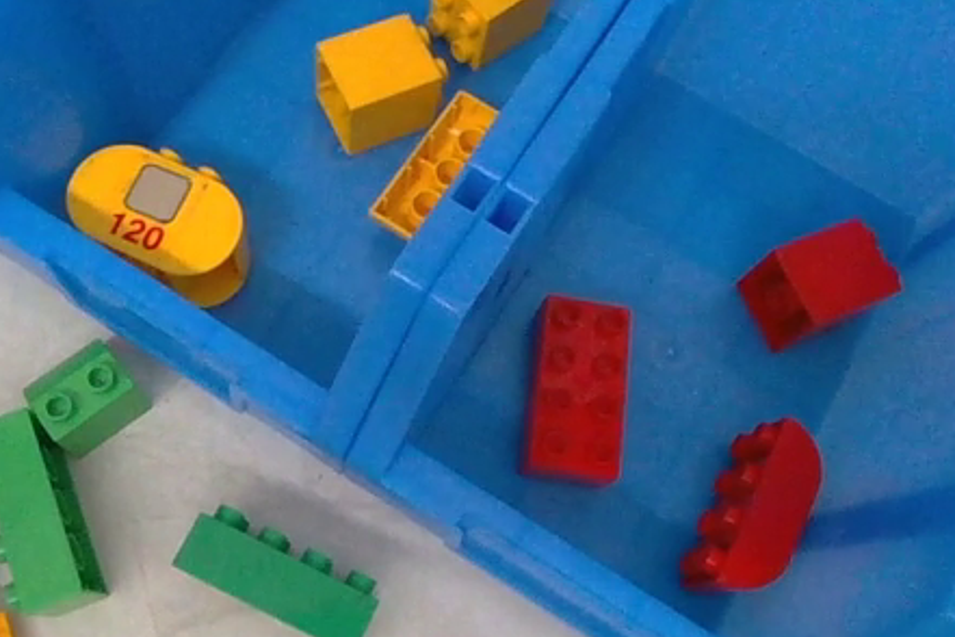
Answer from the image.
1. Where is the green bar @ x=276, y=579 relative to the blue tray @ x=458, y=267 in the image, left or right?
Left
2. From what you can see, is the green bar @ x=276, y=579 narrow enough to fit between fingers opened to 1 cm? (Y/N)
N
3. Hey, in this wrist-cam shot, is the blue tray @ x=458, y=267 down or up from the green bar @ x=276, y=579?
Up
